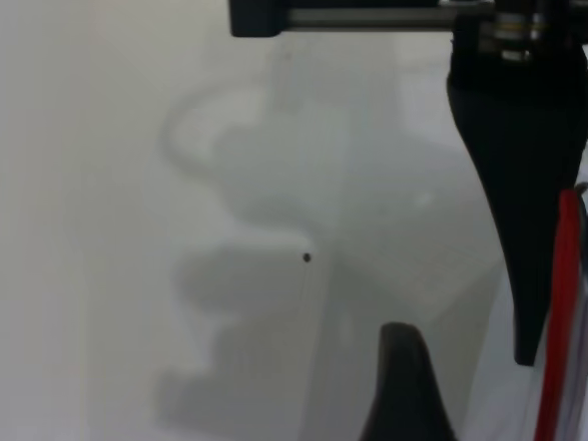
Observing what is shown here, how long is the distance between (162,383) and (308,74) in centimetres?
18.2

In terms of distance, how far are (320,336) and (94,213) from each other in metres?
0.134

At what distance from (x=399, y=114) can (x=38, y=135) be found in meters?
0.192

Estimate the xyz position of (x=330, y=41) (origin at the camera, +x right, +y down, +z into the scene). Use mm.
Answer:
(21, -100, 342)

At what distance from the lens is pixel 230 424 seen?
309 mm

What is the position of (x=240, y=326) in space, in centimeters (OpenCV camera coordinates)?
(-2.8, 5.5, 31.6)

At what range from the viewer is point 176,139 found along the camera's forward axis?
0.327 metres

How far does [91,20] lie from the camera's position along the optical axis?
33.3cm

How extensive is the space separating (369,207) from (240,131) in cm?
8.1

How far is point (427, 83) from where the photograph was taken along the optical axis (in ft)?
1.124

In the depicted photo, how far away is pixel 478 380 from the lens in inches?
12.62

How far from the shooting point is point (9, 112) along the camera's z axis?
0.322 m

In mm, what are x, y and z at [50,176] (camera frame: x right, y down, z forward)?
(-125, -23, 320)

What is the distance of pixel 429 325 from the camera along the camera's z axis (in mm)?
323

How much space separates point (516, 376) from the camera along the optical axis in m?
0.321

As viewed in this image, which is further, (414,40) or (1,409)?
(414,40)

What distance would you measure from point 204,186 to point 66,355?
0.109 meters

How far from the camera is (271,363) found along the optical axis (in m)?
0.314

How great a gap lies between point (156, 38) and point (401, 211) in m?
0.162
